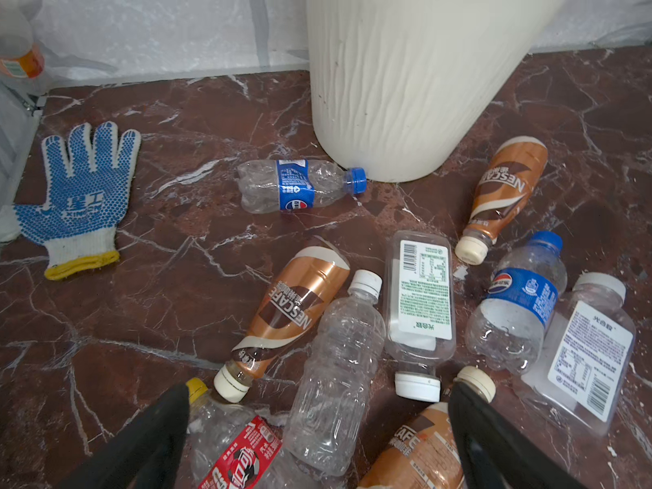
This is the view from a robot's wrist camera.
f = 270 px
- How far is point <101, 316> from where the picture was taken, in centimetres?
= 29.2
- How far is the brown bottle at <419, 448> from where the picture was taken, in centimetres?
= 22.3
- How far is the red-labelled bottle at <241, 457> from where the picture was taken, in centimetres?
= 20.3
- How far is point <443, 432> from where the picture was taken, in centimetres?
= 23.2
